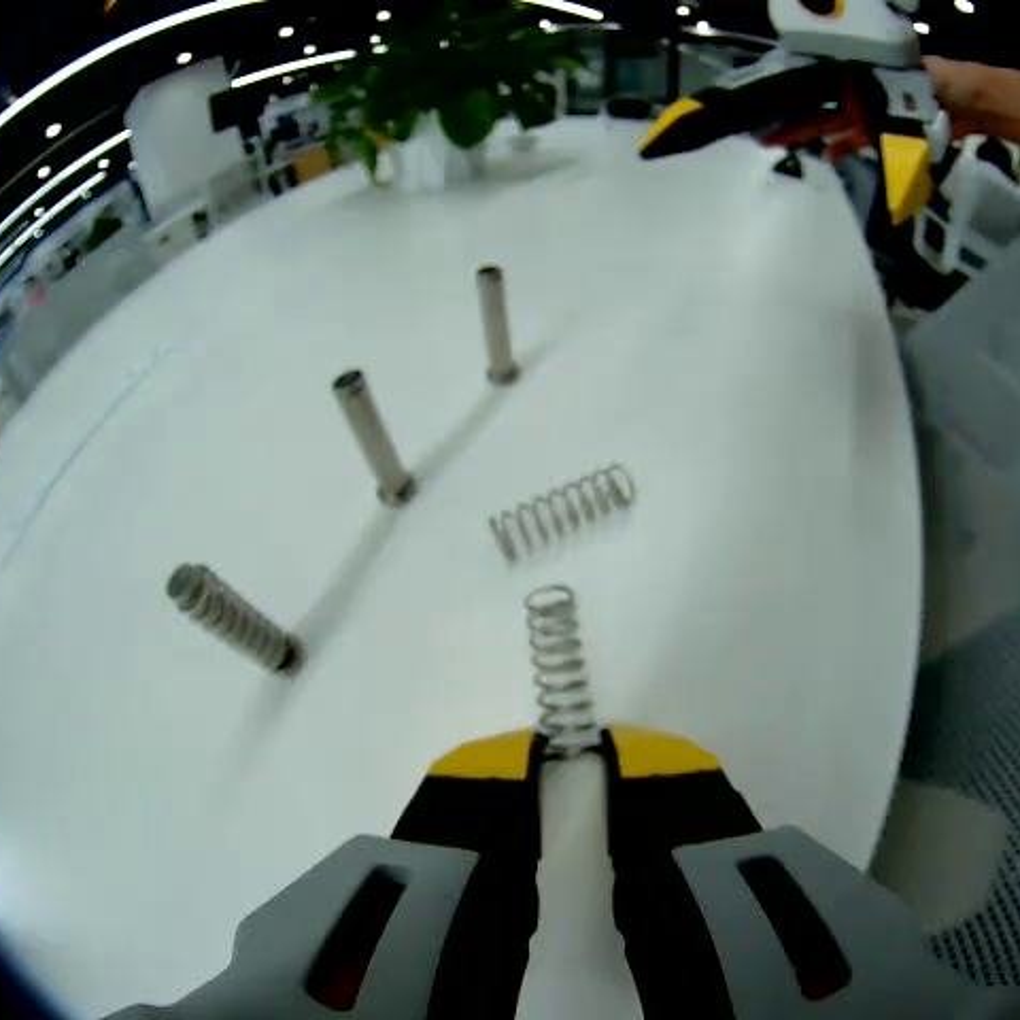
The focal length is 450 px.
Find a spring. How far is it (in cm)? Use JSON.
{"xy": [568, 721], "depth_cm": 12.1}
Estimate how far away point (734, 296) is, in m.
0.264
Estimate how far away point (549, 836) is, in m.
0.103
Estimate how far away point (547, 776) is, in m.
0.113
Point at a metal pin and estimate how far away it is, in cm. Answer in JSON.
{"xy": [349, 387], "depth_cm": 12.5}
